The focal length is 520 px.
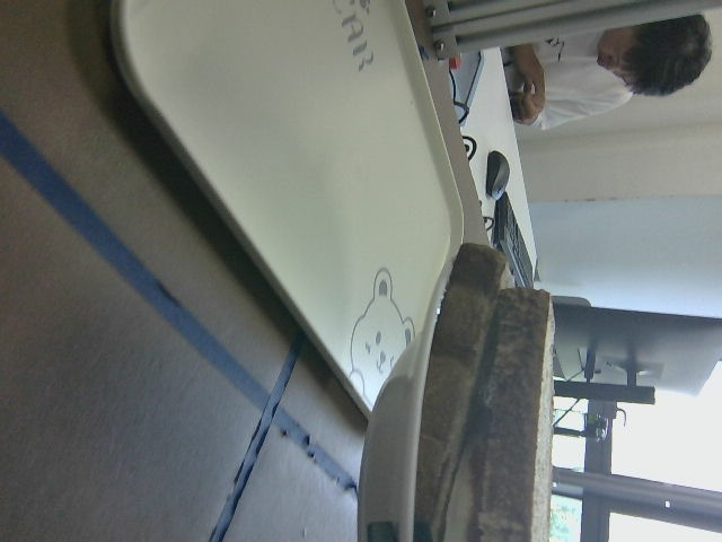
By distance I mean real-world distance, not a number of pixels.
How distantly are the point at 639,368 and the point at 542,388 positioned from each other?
1239 millimetres

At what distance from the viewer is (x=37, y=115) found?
0.562 feet

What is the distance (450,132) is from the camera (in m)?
0.56

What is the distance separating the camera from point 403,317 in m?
0.45

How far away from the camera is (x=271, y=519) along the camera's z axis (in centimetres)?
28.9

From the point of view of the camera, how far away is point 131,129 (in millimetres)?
204

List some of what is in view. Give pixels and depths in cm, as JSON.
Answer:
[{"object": "bread", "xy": [496, 395], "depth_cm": 16.3}]

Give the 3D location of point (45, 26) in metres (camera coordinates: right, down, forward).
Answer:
(-0.105, -0.082, 0.173)

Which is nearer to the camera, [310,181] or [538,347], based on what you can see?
[538,347]

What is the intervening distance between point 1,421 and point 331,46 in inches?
10.88

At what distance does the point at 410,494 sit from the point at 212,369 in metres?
0.14

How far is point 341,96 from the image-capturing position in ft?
1.15

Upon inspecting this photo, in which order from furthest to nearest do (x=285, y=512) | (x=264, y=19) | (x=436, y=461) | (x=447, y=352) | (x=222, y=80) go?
(x=285, y=512)
(x=264, y=19)
(x=222, y=80)
(x=447, y=352)
(x=436, y=461)

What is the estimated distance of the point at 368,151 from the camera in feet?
1.27

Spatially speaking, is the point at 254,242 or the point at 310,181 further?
the point at 310,181

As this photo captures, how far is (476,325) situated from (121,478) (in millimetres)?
148

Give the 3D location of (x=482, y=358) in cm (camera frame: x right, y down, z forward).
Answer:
(3.9, 2.7, 17.0)

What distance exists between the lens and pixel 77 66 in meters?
0.18
